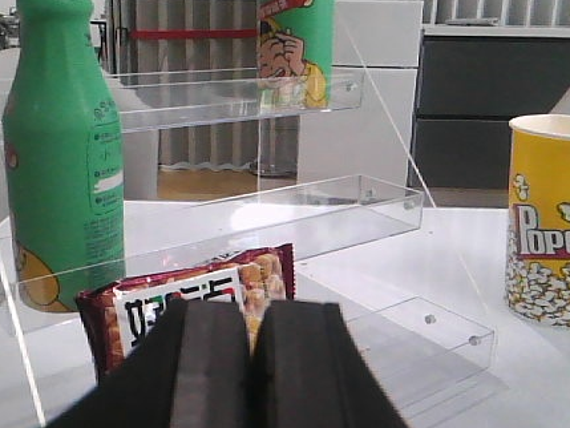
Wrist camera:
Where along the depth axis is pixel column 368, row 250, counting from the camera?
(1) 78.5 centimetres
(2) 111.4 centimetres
1
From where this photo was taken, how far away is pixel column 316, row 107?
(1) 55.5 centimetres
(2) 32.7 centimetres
1
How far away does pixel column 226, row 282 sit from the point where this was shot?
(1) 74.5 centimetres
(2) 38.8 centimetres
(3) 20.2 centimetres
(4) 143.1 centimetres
2
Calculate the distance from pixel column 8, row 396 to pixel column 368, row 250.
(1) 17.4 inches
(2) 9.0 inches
1
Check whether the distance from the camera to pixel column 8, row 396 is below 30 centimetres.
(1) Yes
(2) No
2
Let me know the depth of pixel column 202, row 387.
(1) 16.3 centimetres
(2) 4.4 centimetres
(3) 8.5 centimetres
3
